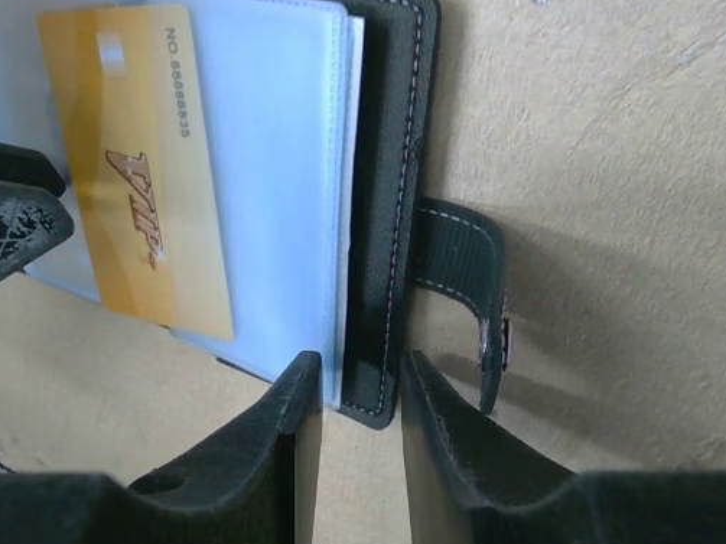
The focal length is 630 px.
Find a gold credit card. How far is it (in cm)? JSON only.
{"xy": [119, 49], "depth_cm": 15.3}
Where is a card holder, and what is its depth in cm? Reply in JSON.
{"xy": [357, 332], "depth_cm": 15.3}
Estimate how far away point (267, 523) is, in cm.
7.3
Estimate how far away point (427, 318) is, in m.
0.15
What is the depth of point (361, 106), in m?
0.13
